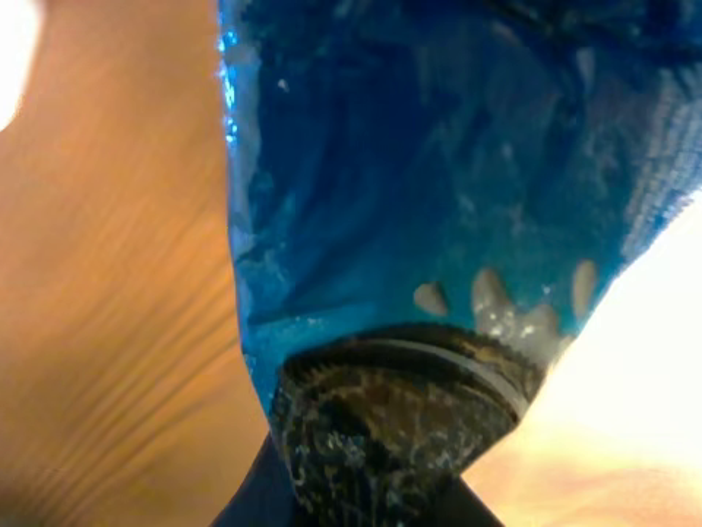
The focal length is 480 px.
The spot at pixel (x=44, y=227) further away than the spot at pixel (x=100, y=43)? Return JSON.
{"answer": true}
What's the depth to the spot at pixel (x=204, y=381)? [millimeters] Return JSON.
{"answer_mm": 321}
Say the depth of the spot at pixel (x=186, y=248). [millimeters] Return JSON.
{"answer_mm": 282}
